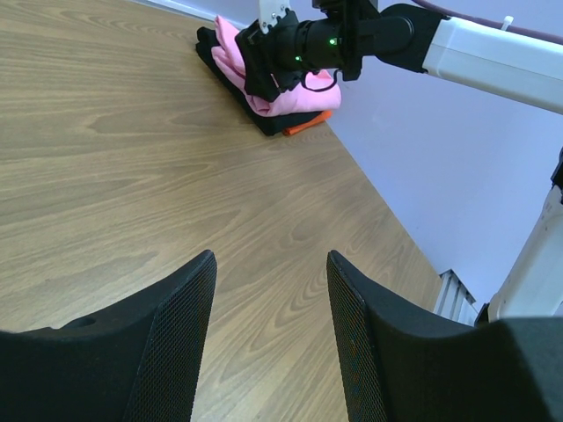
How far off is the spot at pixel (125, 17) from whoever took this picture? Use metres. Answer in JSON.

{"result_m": 0.498}

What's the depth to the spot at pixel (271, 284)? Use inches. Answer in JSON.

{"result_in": 16.0}

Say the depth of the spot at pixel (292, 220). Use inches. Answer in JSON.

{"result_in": 19.9}

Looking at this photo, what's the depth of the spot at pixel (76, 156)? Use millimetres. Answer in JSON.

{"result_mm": 325}

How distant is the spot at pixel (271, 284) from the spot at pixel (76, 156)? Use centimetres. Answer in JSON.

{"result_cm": 24.4}

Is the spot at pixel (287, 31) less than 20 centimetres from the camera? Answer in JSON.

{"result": false}

